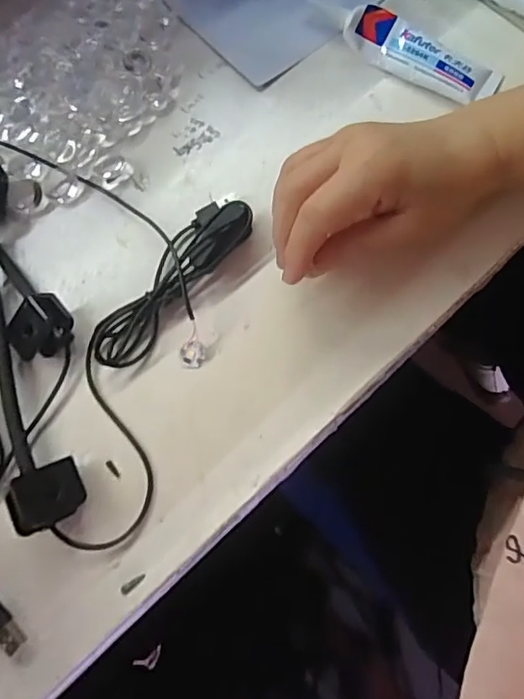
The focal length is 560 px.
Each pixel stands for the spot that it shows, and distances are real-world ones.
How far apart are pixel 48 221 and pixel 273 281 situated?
0.152m

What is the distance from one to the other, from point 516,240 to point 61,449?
0.921 ft

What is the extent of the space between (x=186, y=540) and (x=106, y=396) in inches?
3.43

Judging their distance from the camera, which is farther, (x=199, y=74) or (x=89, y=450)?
(x=199, y=74)

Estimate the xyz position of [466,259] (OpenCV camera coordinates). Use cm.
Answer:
(12.1, -5.5, 31.2)

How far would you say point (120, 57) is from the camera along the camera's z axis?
0.362m

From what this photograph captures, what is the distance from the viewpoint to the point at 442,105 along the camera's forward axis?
331 millimetres

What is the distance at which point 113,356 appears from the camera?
0.327 meters

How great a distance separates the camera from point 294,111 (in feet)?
1.162

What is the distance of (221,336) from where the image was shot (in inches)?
13.06

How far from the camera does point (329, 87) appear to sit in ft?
1.159

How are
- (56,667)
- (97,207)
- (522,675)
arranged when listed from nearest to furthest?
(522,675), (56,667), (97,207)

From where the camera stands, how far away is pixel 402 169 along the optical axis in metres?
0.252

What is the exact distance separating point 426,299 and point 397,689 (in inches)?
32.69

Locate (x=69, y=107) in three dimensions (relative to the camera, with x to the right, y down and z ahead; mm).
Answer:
(-126, -162, 361)

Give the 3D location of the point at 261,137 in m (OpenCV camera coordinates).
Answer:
(0.000, -0.143, 0.353)

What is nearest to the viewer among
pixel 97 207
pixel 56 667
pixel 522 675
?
pixel 522 675

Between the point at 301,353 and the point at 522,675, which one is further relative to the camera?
the point at 301,353

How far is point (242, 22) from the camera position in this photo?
14.62 inches

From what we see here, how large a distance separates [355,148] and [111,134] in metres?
0.184

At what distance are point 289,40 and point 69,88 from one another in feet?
0.497

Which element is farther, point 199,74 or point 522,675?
point 199,74

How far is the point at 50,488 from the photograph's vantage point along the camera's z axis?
31.1 centimetres
